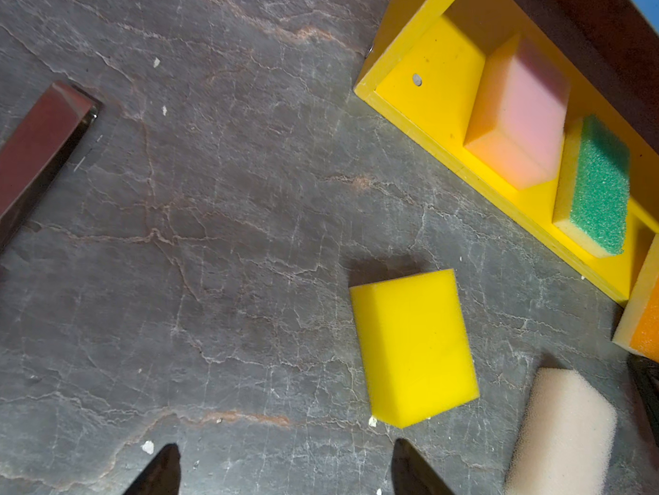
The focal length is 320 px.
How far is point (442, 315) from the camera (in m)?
0.217
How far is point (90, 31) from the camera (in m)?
0.187
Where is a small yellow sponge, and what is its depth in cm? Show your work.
Pixel: (417, 358)
Endpoints: (362, 360), (467, 340)
Size in pixels = √((467 - 362)² + (360 - 340)²) = 107 px
Actual size ≈ 7.5 cm
Distance from the camera = focal length × actual size / size in pixels = 320 × 7.5 / 107 = 22.4 cm
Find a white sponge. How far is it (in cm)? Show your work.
Pixel: (559, 464)
Endpoints: (516, 448), (607, 465)
Size in pixels = √((607 - 516)² + (465 - 448)²) = 93 px
Actual size ≈ 7.8 cm
Distance from the camera = focal length × actual size / size in pixels = 320 × 7.8 / 93 = 26.8 cm
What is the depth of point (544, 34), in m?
0.352
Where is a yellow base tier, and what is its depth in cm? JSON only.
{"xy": [433, 105], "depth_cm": 26.3}
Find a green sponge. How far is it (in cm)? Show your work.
Pixel: (593, 182)
Endpoints: (586, 250), (601, 122)
Size in pixels = √((601 - 586)² + (250 - 122)²) = 129 px
Actual size ≈ 12.0 cm
Distance from the camera = focal length × actual size / size in pixels = 320 × 12.0 / 129 = 29.8 cm
